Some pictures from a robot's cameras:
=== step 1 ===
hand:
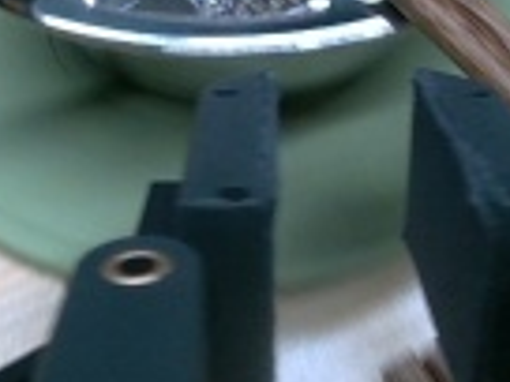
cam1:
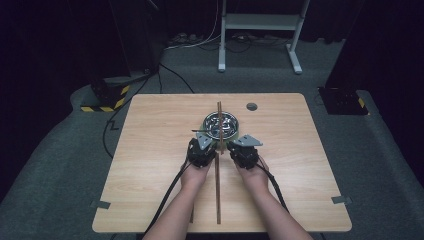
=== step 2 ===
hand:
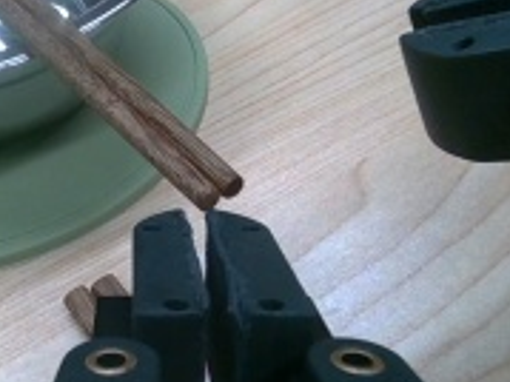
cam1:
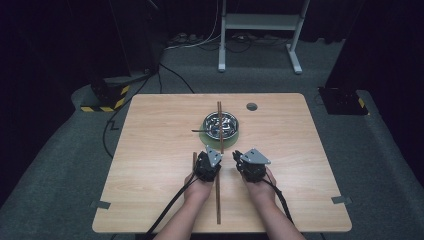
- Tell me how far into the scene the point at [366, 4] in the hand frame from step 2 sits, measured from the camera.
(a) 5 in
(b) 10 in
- b
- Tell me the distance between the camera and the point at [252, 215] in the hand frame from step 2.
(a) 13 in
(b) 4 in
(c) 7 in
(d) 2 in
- c
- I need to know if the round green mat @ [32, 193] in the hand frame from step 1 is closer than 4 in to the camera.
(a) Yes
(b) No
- b
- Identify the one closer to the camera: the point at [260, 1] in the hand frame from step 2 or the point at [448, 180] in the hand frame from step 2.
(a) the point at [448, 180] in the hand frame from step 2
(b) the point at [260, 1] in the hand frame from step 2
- a
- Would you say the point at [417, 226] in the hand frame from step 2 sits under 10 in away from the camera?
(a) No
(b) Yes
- b
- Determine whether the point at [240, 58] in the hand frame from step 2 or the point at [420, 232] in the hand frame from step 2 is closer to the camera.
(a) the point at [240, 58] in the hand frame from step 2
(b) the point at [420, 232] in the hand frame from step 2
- b
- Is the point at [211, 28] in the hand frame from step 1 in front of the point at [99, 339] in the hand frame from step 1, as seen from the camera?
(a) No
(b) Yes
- a
